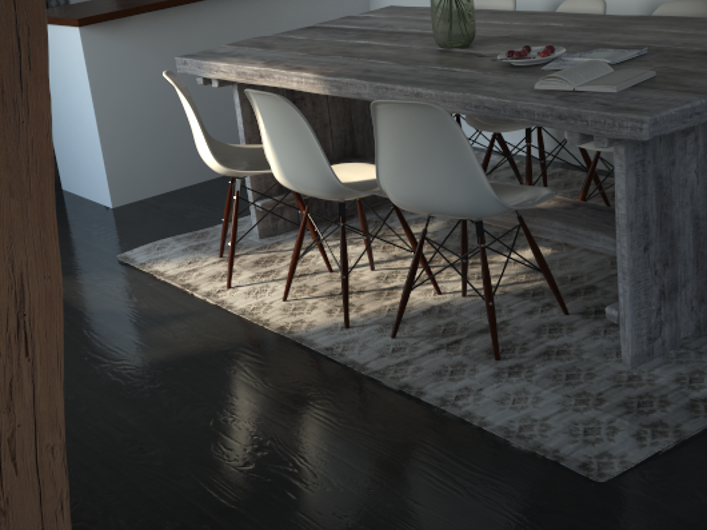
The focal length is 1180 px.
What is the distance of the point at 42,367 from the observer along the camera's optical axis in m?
1.33

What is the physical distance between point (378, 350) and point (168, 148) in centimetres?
245

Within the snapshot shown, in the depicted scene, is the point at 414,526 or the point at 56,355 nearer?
the point at 56,355

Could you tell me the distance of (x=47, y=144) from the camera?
50.7 inches

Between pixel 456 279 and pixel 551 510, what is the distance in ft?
5.10

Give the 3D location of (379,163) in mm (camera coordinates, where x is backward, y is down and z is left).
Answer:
(-3588, -304, -76)

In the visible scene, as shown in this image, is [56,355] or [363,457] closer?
[56,355]

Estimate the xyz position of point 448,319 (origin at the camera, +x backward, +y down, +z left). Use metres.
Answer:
(-3.89, 0.18, -0.31)

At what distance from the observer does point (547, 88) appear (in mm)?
3300

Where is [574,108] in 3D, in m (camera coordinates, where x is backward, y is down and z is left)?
(-3.08, -0.39, -0.55)

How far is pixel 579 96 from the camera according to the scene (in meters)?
3.18

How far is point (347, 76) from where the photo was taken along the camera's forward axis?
3856 millimetres

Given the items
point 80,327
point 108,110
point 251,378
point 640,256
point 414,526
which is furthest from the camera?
point 108,110

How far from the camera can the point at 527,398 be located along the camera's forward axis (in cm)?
329

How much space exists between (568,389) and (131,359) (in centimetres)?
143

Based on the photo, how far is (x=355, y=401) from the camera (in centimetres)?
339

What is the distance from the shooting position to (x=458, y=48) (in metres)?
4.10

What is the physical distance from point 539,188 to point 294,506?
135 centimetres

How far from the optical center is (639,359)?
11.2ft

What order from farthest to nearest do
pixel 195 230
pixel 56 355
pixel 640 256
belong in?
pixel 195 230, pixel 640 256, pixel 56 355

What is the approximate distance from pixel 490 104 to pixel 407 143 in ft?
0.85

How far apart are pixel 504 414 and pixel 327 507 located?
616 millimetres
